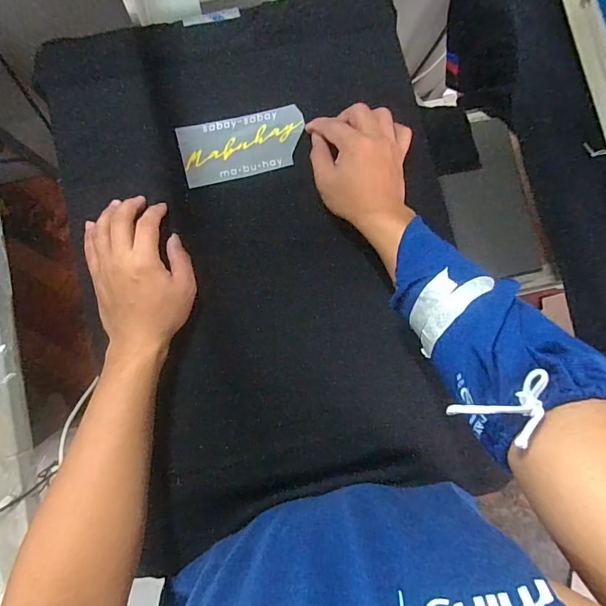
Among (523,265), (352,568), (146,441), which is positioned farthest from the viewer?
(523,265)

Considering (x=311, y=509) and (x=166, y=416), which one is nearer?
(x=311, y=509)

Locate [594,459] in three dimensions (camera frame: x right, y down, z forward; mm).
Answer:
(164, 87, 255)

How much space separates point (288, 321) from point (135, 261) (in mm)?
176

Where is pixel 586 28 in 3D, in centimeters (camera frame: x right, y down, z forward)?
(27.0, -26.4, 41.2)

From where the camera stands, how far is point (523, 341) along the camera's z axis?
30.4 cm

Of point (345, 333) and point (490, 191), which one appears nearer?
point (345, 333)

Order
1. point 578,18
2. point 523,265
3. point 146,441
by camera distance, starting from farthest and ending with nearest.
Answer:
point 523,265
point 578,18
point 146,441

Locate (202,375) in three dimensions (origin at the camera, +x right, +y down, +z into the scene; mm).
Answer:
(-108, 76, 450)

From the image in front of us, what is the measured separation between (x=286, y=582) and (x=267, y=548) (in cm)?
5.2

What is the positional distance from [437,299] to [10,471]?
1.870ft

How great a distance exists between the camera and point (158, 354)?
1.299 feet

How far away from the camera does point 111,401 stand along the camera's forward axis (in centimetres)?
36.7

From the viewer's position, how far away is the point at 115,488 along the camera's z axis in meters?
0.337

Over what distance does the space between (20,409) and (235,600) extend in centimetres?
46.9

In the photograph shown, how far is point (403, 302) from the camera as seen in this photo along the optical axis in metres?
0.390

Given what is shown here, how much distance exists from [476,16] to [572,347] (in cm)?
48.3

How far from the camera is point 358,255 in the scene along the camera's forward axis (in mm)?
469

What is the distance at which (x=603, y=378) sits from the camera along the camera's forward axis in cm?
29.3

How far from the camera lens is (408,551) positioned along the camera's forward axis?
268mm

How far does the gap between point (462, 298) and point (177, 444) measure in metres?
0.308

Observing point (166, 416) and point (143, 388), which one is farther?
point (166, 416)

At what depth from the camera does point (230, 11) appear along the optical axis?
488 millimetres
